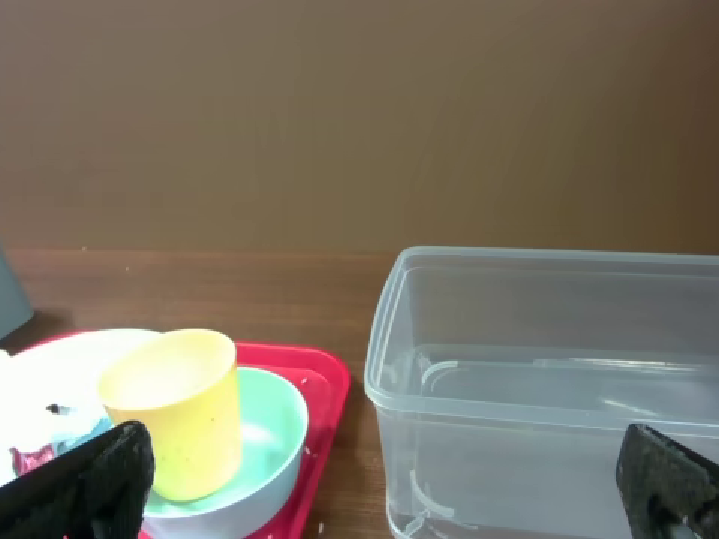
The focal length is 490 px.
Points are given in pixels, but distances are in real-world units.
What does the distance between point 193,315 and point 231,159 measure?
0.206 metres

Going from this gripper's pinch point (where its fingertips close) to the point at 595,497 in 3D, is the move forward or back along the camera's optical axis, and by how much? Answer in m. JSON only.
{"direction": "forward", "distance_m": 0.146}

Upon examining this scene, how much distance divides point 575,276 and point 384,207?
0.287 m

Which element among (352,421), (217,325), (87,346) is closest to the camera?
(352,421)

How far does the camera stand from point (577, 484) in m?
0.236

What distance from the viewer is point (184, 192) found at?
2.091 feet

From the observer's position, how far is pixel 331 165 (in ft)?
1.933

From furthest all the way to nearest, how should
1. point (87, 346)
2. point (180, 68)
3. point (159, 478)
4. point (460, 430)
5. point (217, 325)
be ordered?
1. point (180, 68)
2. point (217, 325)
3. point (87, 346)
4. point (159, 478)
5. point (460, 430)

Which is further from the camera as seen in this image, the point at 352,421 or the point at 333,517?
the point at 352,421

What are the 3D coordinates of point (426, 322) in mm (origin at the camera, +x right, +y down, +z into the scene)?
(57, 45, 408)

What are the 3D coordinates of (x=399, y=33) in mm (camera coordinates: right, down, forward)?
(42, -250, 512)

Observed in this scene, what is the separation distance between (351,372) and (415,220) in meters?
0.253

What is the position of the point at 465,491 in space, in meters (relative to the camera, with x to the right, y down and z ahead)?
(0.056, 0.118, 0.255)

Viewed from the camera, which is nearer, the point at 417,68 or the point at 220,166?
the point at 417,68

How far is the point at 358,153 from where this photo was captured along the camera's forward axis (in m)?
0.578

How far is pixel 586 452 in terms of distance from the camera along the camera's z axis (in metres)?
0.220

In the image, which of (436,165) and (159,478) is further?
(436,165)

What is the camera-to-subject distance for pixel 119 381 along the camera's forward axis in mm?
280

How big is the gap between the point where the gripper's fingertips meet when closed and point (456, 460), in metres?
0.162

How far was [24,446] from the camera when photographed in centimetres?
35.4

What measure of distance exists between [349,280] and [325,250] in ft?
0.303

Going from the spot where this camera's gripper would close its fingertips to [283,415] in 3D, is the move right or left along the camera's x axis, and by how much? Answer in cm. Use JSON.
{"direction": "left", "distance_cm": 5.4}

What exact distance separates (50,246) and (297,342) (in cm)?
46.2

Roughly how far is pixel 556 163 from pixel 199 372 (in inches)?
17.55

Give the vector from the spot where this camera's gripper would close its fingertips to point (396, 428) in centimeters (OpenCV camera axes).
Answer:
(1.3, 4.3, 14.0)

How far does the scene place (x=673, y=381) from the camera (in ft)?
1.220

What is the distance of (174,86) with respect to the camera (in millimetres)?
576
